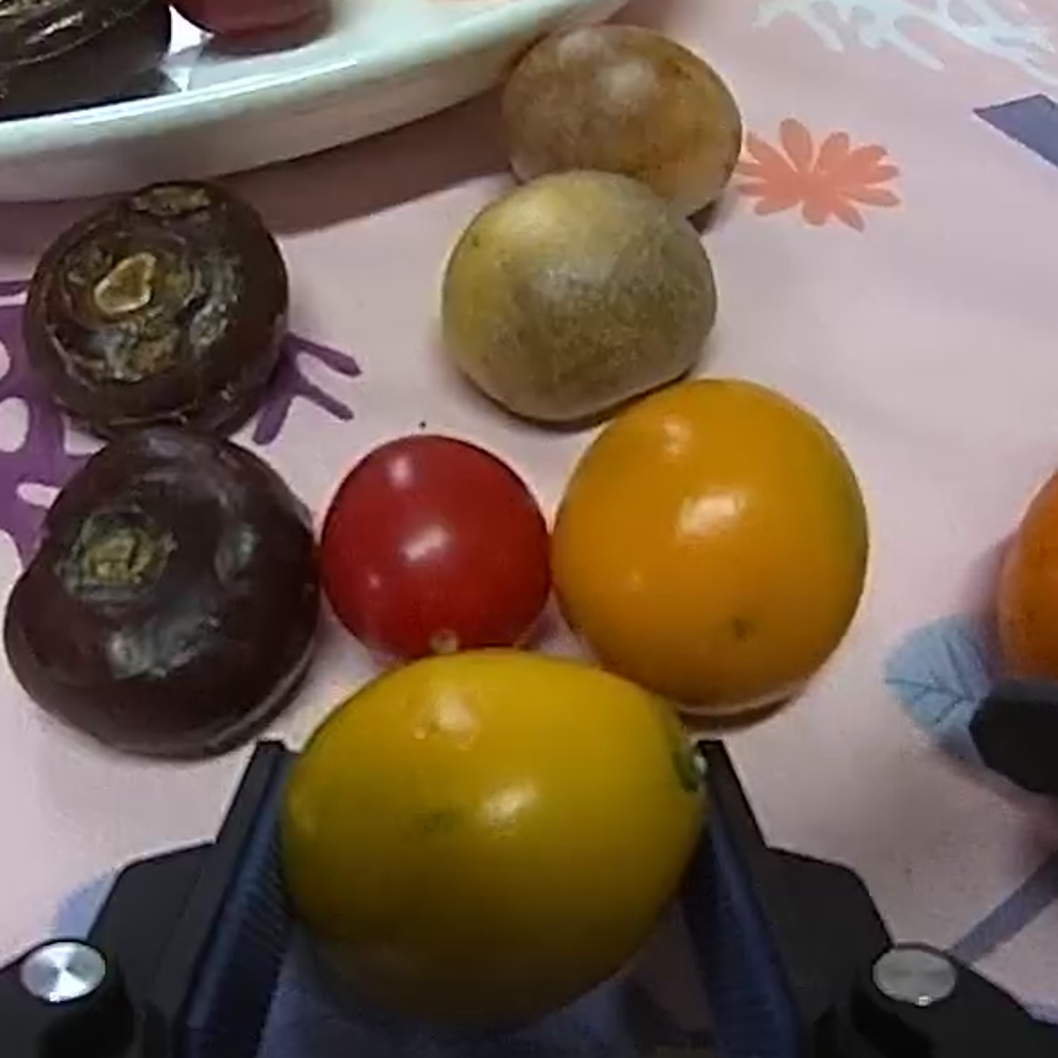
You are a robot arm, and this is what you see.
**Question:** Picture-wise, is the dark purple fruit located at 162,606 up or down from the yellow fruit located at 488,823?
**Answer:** Up

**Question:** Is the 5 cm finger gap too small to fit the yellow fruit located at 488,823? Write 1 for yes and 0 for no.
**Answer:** 0

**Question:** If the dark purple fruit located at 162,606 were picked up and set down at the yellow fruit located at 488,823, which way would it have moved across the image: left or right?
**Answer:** Right

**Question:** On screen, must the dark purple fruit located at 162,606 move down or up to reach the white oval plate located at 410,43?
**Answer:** Up

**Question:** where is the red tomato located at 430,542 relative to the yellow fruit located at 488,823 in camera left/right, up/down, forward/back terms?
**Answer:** Left 0.7 cm, up 2.3 cm and forward 3.3 cm

